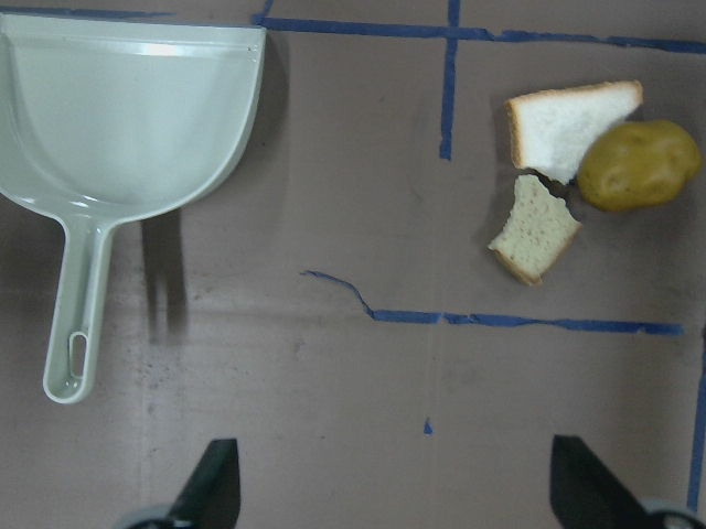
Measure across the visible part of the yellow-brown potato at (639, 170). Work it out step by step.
Actual span ≈ 6.5 cm
Endpoints: (631, 123), (646, 206)
Apparent span = √((646 − 631)² + (206 − 123)²) = 84 px
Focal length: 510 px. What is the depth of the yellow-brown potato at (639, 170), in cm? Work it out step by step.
Distance = focal length × actual span / apparent span = 510 × 6.5 / 84 = 39.5 cm
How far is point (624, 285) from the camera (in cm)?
43.9
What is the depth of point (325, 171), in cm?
43.2
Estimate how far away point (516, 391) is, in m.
0.445
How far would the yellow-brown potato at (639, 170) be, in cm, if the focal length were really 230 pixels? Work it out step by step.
Distance = focal length × actual span / apparent span = 230 × 6.5 / 84 = 17.8 cm
